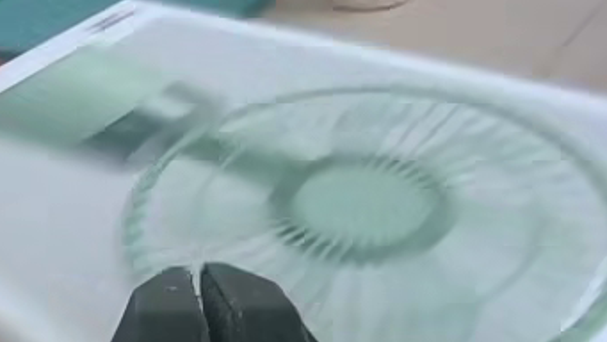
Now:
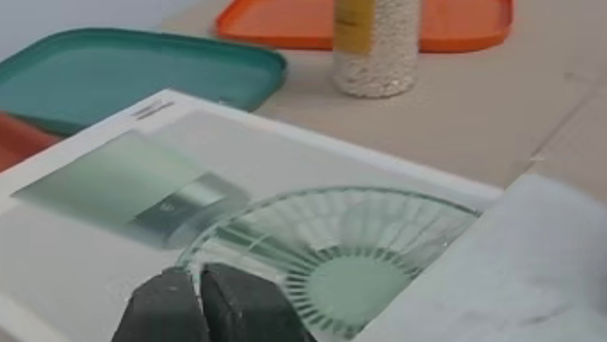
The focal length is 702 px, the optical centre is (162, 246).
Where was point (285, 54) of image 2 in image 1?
out of view
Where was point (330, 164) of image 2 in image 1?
[319, 65]
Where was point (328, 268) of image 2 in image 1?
[319, 181]
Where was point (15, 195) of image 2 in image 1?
out of view
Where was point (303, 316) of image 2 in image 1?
[289, 242]
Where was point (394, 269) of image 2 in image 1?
[399, 178]
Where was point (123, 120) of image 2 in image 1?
[77, 35]
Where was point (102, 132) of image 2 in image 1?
[53, 46]
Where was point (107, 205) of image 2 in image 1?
[55, 126]
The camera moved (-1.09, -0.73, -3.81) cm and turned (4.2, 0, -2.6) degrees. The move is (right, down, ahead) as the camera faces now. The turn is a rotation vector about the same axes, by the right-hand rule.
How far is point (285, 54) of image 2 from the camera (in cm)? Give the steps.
Match in image 1: out of view, so can't triangulate
Depth by eye: about 60.2 cm
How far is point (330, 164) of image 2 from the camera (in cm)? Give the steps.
Match in image 1: (319, 65)
Lens distortion: small
Without the rotation = (319, 65) rotated by (-4.2, 0, 2.6) degrees = (323, 126)
Parallax in y = 126 - 164 = -38 px
Pixels from centre = 126 - 246 = -120 px
Depth = (focal length * move down - pixels from centre * move ahead) / parallax = (702 * (-0.73) - (-120) * (-3.81)) / (-38) = (-512.46 - 457.2) / (-38) = -969.66 / (-38) = 25.5 cm
